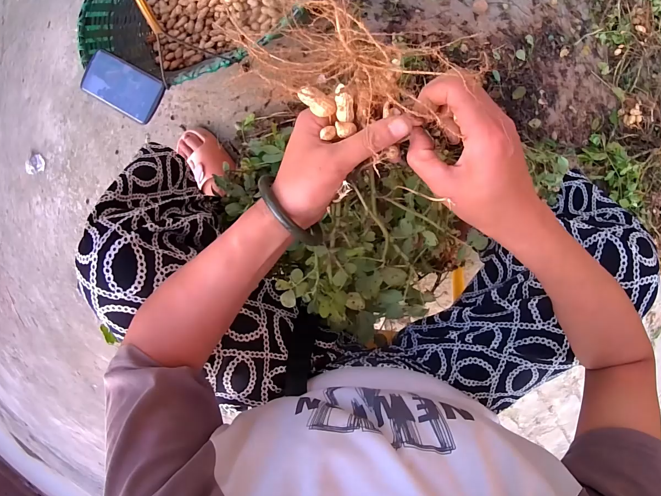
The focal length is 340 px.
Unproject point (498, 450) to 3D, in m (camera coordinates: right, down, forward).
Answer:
(0.126, 0.159, 0.204)

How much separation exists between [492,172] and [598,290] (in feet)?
0.492

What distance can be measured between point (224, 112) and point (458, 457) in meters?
0.726

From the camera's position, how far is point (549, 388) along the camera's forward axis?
1.115 meters

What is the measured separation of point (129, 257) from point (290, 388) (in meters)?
0.247

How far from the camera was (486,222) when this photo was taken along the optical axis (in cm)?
22.2

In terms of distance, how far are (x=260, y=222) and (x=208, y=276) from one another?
65mm

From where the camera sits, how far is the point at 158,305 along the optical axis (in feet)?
0.881

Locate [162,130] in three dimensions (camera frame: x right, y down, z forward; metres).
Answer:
(-0.407, -0.275, 0.698)

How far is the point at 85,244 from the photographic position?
0.285 m

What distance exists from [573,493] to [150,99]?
2.280 ft

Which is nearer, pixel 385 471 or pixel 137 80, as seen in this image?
pixel 385 471

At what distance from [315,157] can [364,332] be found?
0.312m

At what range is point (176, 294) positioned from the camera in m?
0.269

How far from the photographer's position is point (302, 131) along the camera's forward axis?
0.243 meters

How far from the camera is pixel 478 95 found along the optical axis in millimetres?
185

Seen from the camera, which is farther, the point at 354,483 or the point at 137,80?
the point at 137,80

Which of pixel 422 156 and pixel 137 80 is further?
pixel 137 80

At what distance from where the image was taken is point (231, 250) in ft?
0.861

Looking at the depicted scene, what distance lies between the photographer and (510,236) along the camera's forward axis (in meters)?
0.221

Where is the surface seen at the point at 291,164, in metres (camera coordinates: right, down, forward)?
(-0.030, -0.061, 0.244)
